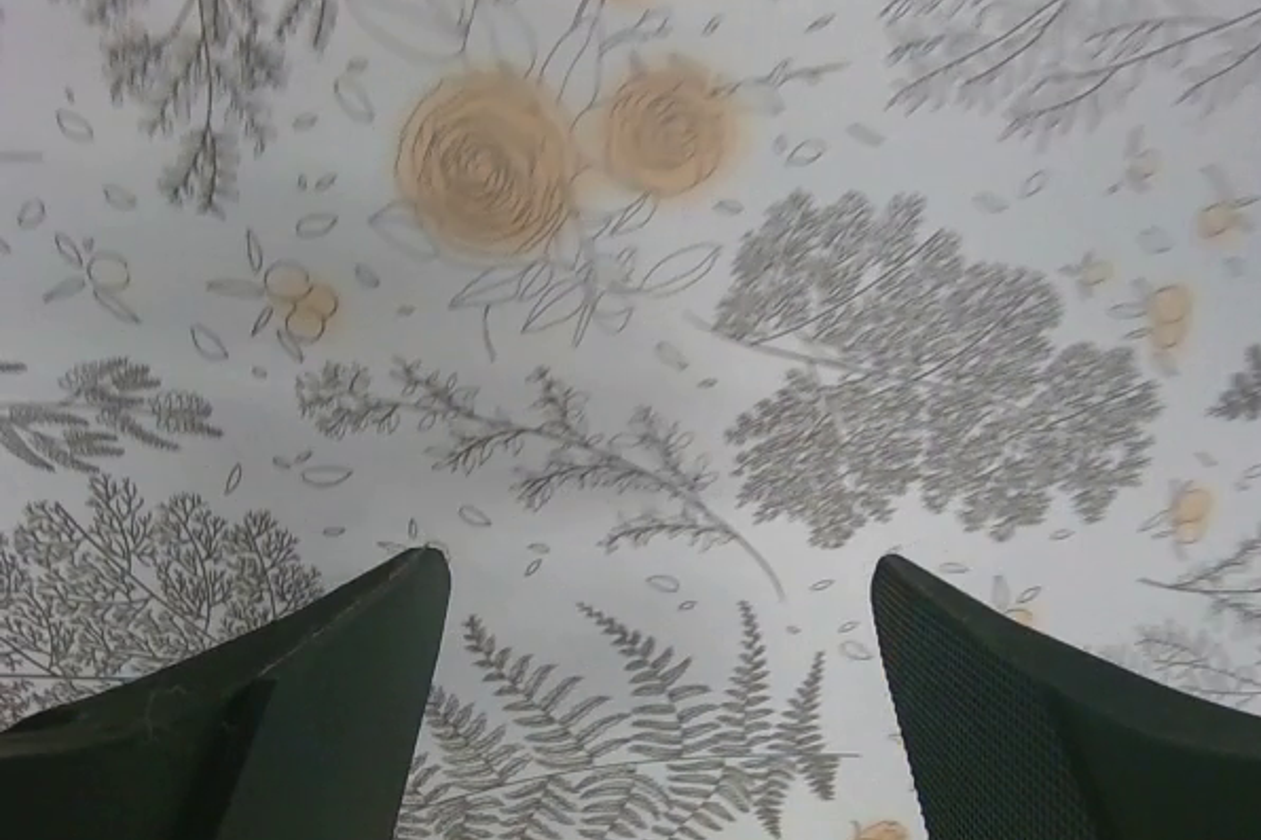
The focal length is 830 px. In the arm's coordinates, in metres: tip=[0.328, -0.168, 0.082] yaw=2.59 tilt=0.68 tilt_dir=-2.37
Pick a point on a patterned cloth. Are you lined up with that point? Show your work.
Patterned cloth: pixel (661, 286)
Going straight down, the gripper lands at: (608, 492)
Gap right in the image ≈ 0.013 m
Gap up in the image ≈ 0.050 m
Image right, in the arm's axes = (cos(yaw), sin(yaw)) = (cos(2.59), sin(2.59)) = (-0.852, 0.524)
Image up, in the arm's axes = (-sin(yaw), cos(yaw)) = (-0.524, -0.852)
Move = gap right · image right + gap up · image up = 0.013 · (-0.852, 0.524) + 0.050 · (-0.524, -0.852) = (-0.037, -0.036) m
New position = tip + move = (0.328, -0.168) + (-0.037, -0.036) = (0.291, -0.204) m
Distance to move = √((-0.037)² + (-0.036)²) = 0.052 m
Lined up (within 0.02 m)? 0.052 ≥ 0.02, so no
